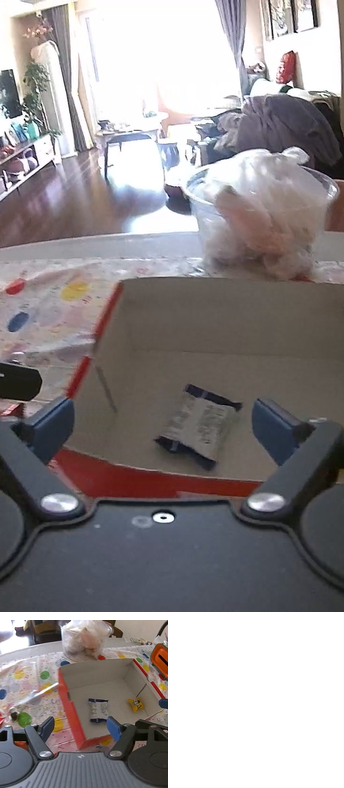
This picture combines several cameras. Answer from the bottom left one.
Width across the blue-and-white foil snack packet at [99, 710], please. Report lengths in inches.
It measures about 2.1 in.
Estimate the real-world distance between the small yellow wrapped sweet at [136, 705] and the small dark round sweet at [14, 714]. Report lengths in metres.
Roughly 0.396 m.
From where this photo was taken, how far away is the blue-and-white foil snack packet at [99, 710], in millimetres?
Somewhere near 358 mm.
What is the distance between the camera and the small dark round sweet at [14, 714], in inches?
Somewhere near 12.6 in.
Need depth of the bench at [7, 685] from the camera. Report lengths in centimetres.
38.9 cm from the camera.
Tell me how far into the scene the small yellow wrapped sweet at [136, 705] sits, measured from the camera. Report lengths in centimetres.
The camera is 37.8 cm from the small yellow wrapped sweet at [136, 705].
